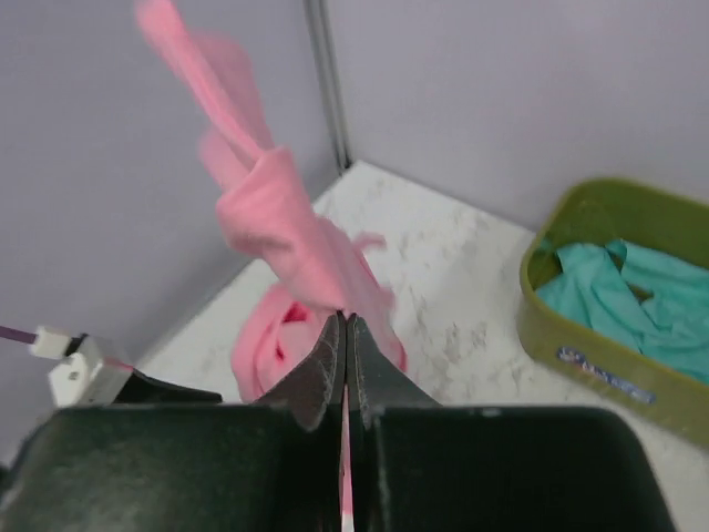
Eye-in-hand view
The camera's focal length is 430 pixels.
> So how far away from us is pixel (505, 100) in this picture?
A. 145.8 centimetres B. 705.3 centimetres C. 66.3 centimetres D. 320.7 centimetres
C.
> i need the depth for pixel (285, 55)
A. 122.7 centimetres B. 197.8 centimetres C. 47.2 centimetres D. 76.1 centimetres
D.
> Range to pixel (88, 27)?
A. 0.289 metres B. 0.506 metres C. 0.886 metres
B.
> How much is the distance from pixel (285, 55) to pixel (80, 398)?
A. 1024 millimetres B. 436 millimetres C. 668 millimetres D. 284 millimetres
C.
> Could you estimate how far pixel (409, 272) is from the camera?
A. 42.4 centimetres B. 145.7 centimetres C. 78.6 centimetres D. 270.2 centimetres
C.
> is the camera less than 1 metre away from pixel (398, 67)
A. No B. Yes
B.
